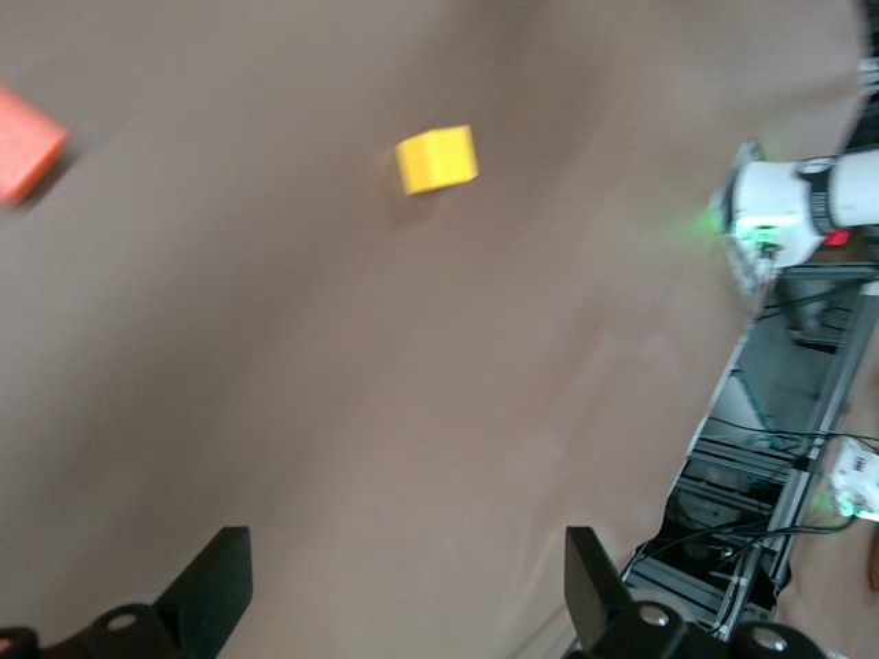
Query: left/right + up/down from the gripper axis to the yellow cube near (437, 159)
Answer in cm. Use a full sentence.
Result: The alignment correction needed for the yellow cube near (437, 159) in gripper coordinates is 0.4 cm right and 19.9 cm up.
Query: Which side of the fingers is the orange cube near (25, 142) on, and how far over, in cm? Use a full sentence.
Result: To line the gripper up with the orange cube near (25, 142), it needs to move 24.7 cm left.
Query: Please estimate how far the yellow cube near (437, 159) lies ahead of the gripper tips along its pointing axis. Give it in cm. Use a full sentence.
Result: The fingertips would draw level with the yellow cube near (437, 159) after a forward move of 36.2 cm.
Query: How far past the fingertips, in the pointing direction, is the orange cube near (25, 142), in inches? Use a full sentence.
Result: The remaining forward travel before the fingers are even with the orange cube near (25, 142) is 6.9 in.
